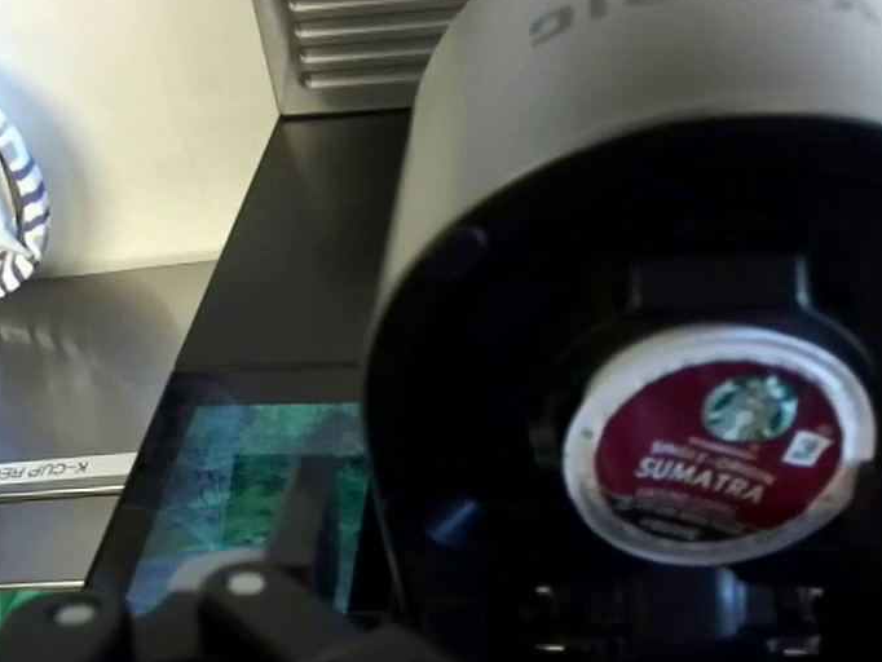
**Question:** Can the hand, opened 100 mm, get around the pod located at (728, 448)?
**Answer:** Yes

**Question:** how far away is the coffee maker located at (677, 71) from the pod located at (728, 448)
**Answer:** I'd say 6.1 cm.

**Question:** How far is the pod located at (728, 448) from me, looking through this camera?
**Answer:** That's 15.7 cm.

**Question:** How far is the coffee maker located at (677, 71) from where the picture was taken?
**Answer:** Its depth is about 13.8 cm.

